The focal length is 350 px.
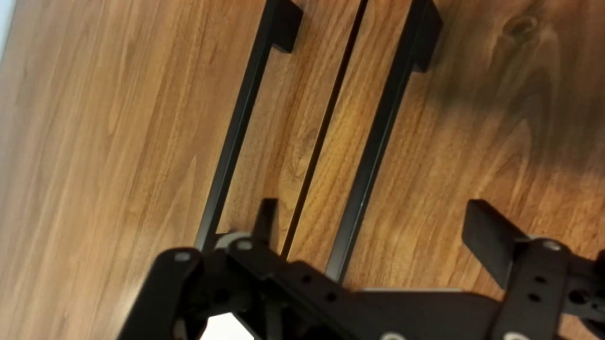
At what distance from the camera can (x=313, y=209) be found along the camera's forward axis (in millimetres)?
245

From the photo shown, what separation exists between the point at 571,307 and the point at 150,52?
0.387 m

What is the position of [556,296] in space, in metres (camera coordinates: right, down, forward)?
(0.061, 0.031, 0.085)

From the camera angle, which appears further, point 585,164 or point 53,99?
point 53,99

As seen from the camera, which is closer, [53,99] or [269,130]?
[269,130]

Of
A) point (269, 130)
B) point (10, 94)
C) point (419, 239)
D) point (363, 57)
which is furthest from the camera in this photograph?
point (10, 94)

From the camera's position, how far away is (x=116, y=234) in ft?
1.169

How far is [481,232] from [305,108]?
15.2 centimetres

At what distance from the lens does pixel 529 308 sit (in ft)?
0.260

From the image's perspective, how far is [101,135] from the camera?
0.387 meters

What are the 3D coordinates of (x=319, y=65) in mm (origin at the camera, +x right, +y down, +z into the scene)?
(11, -78, 255)

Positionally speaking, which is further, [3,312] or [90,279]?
[3,312]

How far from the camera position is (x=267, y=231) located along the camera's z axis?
0.415ft

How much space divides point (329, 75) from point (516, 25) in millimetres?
116

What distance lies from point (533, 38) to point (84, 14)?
486 mm

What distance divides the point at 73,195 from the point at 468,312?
44.5 centimetres

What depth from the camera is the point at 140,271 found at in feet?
1.089

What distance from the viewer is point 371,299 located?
3.44 inches

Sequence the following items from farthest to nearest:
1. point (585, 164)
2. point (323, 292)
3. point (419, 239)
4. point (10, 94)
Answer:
point (10, 94)
point (419, 239)
point (585, 164)
point (323, 292)

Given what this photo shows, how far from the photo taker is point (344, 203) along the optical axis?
234mm

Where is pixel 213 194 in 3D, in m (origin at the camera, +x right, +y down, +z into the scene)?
(-0.066, 0.017, 0.250)

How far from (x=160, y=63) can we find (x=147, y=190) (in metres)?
0.128

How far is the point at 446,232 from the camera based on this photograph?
201 mm
